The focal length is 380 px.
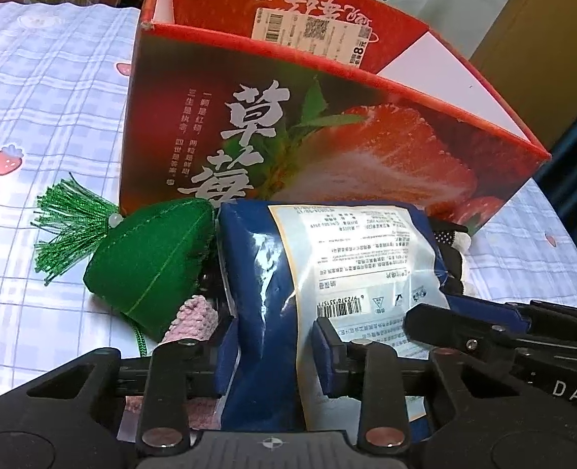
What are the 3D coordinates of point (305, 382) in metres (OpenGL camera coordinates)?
(0.007, -0.062, -0.151)

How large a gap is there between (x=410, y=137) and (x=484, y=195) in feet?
0.369

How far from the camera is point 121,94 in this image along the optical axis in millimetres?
292

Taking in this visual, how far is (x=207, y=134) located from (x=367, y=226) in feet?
0.297

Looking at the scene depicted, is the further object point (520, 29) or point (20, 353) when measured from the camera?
point (520, 29)

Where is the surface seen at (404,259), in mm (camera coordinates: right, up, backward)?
(58, -12, -184)

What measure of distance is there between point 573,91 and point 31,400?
995 mm

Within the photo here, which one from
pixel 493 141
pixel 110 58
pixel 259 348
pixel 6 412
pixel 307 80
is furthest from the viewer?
pixel 110 58

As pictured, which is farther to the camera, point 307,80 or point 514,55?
point 514,55

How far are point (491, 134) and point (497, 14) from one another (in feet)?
2.384

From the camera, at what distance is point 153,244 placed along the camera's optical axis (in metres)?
0.165

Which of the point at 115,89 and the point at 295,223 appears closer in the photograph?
the point at 295,223

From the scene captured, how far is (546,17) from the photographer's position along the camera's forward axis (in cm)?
55.2

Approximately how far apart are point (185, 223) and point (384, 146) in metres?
0.119

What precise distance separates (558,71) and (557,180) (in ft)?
0.959

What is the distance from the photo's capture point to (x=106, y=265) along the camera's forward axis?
0.160 m

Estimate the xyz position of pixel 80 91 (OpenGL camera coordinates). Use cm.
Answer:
(-17.9, 12.5, -27.6)

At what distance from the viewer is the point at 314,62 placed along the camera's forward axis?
0.522 ft

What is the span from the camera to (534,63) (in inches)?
24.98

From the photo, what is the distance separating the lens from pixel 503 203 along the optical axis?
0.960 ft

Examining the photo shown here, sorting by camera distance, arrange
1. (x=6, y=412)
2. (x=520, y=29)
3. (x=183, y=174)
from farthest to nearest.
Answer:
(x=520, y=29) > (x=183, y=174) > (x=6, y=412)

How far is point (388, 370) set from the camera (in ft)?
0.281

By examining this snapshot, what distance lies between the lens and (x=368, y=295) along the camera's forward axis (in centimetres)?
17.3
